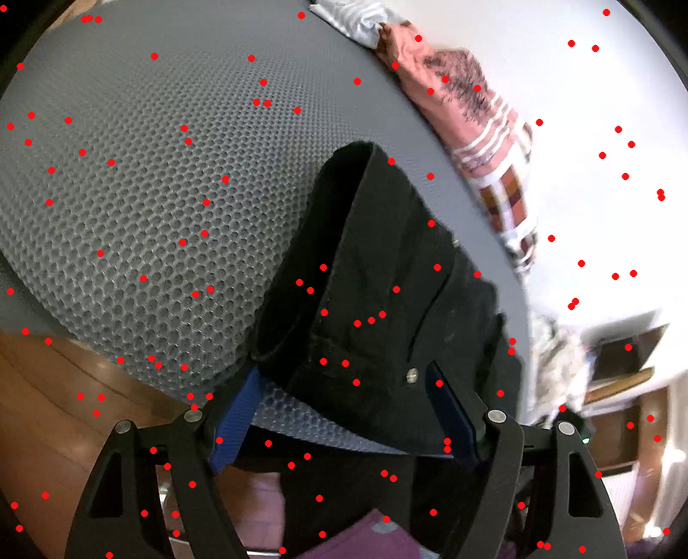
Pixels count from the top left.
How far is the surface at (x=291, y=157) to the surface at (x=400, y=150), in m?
0.185
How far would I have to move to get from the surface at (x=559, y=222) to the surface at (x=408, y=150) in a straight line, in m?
0.710
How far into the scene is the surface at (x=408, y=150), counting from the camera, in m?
0.305
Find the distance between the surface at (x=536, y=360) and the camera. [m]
0.920
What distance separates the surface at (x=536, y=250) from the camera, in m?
0.726
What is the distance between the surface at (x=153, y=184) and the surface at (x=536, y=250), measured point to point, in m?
0.981
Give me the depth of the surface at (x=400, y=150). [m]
0.289
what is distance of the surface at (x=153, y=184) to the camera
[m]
0.095
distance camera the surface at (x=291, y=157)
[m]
0.161
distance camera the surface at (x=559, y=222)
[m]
0.640
